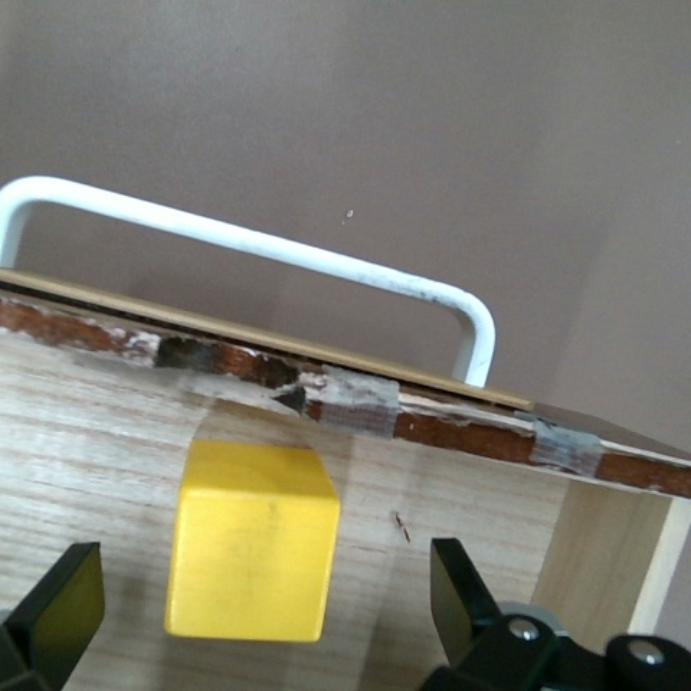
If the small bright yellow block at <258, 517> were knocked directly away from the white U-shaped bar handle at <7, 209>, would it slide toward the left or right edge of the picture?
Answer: right
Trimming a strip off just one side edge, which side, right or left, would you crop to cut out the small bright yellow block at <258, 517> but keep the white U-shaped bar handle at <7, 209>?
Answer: right
